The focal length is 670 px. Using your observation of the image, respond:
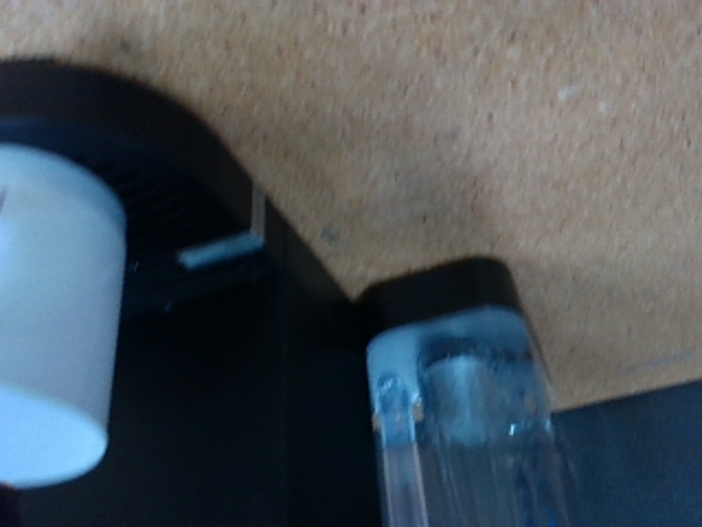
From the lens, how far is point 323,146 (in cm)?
25.3

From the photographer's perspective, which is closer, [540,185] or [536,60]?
[536,60]

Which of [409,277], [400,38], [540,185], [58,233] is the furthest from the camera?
[409,277]

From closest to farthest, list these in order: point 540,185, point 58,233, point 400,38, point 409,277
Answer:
point 58,233 < point 400,38 < point 540,185 < point 409,277

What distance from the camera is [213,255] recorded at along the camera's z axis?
0.254 metres

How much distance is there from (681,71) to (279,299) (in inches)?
6.60

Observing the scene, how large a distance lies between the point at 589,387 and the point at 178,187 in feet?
1.070

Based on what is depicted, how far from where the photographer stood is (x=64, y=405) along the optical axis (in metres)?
0.168

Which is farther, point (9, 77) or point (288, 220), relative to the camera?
point (288, 220)

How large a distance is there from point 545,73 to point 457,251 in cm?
10.2

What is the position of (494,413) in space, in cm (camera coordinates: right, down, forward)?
(5.8, 6.6, 29.4)

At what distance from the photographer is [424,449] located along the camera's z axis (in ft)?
0.973

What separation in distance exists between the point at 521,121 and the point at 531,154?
2.0 cm

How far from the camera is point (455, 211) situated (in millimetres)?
290

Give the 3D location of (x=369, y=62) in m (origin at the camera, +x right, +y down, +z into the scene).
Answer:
(0.002, -0.066, 0.224)

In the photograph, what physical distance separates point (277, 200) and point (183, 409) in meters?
0.090

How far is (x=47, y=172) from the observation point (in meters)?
0.202

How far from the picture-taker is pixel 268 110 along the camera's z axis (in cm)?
23.7

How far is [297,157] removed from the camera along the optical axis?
0.841 feet

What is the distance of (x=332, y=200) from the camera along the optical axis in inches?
10.95

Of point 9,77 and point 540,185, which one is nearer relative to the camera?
point 9,77

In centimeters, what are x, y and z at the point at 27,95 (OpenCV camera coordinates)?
(-10.0, -5.0, 20.2)
